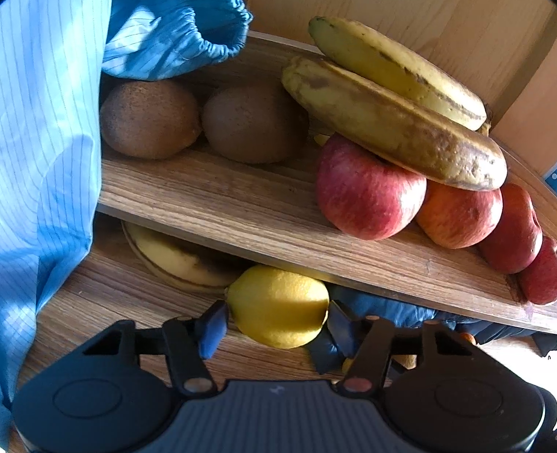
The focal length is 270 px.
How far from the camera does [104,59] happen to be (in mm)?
101

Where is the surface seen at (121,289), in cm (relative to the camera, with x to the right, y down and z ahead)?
(-11.7, 4.6, 17.4)

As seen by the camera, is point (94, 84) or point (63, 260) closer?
point (94, 84)

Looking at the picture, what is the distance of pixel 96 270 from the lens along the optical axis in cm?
17.5

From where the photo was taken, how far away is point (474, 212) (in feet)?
0.44

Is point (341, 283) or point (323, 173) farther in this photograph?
point (341, 283)

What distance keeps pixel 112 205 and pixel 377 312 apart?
7.02 inches

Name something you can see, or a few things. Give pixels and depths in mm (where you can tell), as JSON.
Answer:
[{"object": "lemon", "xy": [279, 305], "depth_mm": 139}, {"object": "pale wood wall", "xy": [439, 23]}, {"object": "light blue sleeve", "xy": [37, 132]}, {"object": "curved wooden shelf", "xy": [238, 209], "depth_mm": 152}]

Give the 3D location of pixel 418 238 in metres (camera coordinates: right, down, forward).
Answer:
(0.098, 0.007, 0.171)

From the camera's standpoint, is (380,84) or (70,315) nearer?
(380,84)

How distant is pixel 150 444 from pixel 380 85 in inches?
5.82

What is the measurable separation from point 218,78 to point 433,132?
0.12m

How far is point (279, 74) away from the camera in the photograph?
143 millimetres

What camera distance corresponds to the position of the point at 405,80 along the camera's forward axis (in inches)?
4.05

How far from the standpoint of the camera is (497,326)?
0.19 metres

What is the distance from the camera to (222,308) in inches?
5.09

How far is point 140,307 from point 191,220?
0.275ft

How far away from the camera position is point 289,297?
0.14m
